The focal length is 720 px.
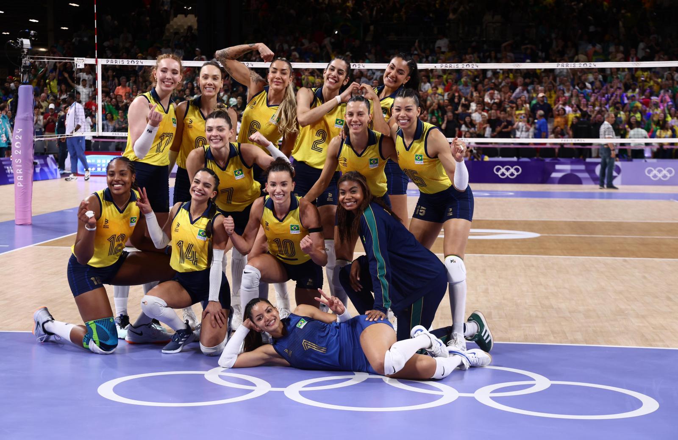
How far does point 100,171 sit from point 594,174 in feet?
43.0

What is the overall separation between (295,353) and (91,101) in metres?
12.3

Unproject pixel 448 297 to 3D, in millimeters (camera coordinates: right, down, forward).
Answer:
(1038, 733, 6867)

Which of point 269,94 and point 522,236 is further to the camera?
point 522,236

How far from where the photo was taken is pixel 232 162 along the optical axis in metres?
5.73

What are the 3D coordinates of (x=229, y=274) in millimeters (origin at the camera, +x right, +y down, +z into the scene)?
(-1108, 547, 7332)

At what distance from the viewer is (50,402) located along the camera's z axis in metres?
4.01

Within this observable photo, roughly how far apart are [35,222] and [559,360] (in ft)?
29.4

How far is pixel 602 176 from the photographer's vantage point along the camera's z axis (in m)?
17.4

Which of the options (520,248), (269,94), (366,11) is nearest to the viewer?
(269,94)

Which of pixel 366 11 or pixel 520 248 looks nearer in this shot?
pixel 520 248

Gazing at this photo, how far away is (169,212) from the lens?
618 centimetres

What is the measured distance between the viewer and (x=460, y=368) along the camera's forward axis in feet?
15.5

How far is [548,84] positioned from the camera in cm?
1878

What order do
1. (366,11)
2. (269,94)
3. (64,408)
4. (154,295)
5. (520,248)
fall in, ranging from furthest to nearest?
(366,11) → (520,248) → (269,94) → (154,295) → (64,408)

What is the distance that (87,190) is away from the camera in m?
16.1

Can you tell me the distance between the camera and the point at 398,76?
6.12 meters

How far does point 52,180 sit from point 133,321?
1426 centimetres

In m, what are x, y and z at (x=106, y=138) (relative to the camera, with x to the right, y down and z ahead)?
(-6.42, -2.24, 20.03)

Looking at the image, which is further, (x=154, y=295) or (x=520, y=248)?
(x=520, y=248)

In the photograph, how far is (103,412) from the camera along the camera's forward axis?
3.85m

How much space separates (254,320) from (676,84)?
16.7 meters

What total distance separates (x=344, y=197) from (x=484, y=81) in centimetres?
1535
